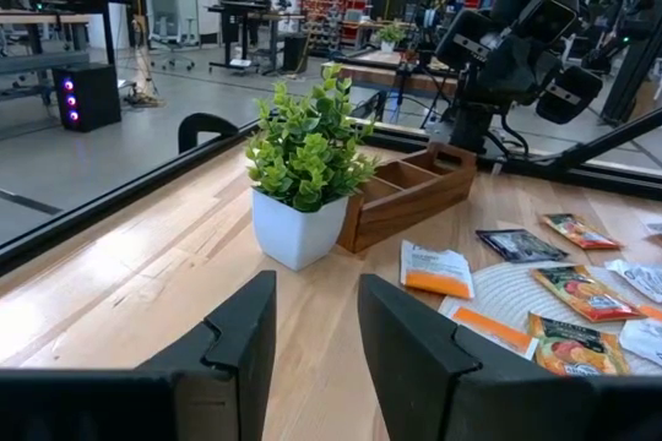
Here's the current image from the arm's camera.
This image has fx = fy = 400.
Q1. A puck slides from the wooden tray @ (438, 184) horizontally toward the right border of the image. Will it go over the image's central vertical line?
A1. no

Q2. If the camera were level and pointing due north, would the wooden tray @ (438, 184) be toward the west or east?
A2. east

